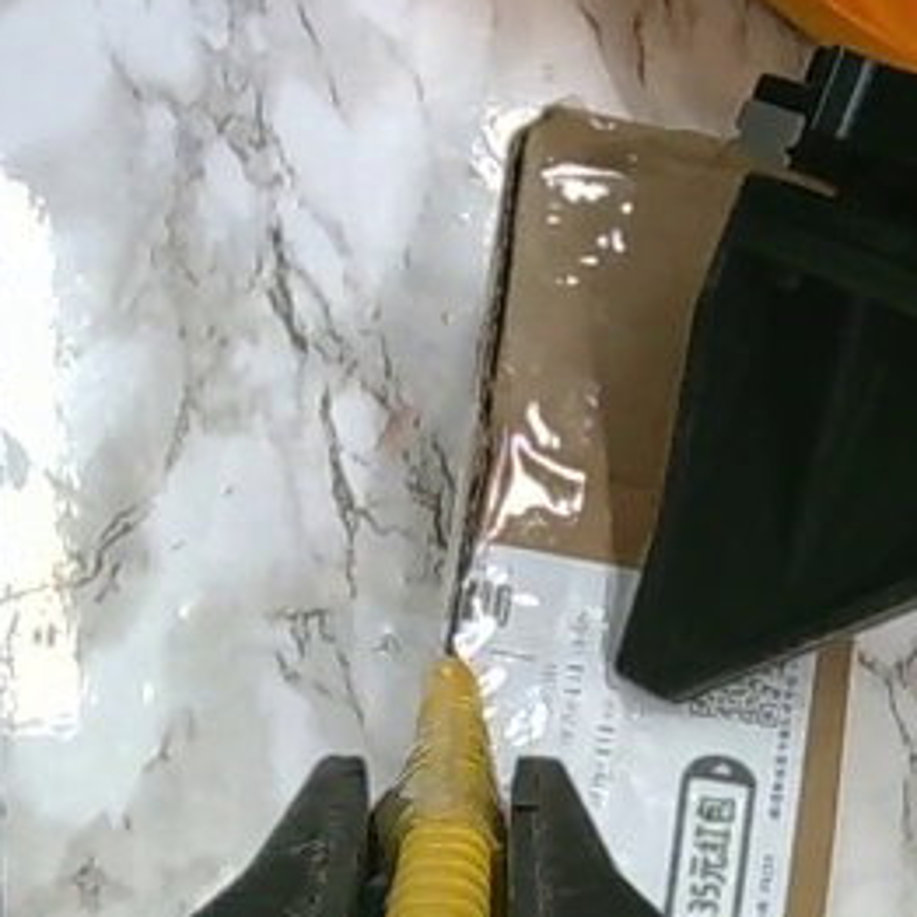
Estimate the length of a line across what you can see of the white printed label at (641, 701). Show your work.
Actual size: about 7.3 cm
Endpoints: (478, 557), (792, 836)
Size in pixels = sqrt((792 - 478)^2 + (836 - 557)^2) = 420 px
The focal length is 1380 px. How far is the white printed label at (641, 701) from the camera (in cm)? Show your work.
Distance = focal length * actual size / size in pixels = 1380 * 7.3 / 420 = 24.0 cm
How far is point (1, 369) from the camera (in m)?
0.310
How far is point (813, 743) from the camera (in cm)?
24.2
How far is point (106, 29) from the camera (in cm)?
32.2
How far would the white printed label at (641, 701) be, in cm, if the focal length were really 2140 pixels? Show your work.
Distance = focal length * actual size / size in pixels = 2140 * 7.3 / 420 = 37.2 cm
